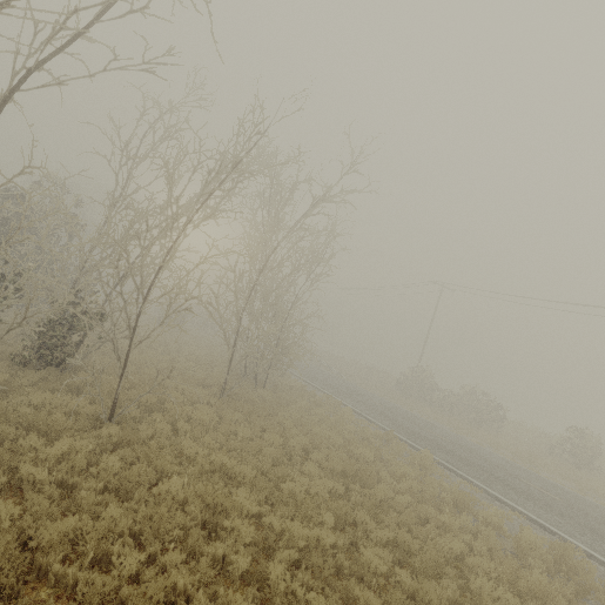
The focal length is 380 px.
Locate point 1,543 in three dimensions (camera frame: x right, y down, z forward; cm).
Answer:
(-376, 302, 463)

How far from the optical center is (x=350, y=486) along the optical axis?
10.9 meters

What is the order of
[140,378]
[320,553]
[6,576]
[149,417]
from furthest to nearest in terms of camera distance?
[140,378]
[149,417]
[320,553]
[6,576]

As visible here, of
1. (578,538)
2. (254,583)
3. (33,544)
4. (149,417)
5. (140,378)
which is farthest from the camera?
(140,378)

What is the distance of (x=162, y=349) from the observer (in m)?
23.4

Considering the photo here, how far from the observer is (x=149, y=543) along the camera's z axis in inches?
243

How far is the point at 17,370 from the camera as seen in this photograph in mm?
11650

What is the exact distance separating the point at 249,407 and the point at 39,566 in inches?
379

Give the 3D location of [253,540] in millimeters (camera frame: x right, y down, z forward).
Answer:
(-912, 4379, 6863)

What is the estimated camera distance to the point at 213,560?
5.79m

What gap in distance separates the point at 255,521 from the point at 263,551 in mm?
542

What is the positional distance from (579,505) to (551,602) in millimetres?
10288

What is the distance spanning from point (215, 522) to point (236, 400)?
10.1m

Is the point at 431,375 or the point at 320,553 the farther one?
the point at 431,375

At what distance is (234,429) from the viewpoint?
12373mm

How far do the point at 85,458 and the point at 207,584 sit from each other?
402 cm

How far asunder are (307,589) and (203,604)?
6.55ft

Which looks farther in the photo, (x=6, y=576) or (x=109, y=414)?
(x=109, y=414)

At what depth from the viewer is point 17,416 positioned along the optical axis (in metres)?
8.58

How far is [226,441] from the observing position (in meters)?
11.4

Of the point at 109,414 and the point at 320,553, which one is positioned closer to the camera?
the point at 320,553

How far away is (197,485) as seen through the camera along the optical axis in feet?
25.2

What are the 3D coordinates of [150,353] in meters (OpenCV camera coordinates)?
(-8.36, 2.84, 20.51)
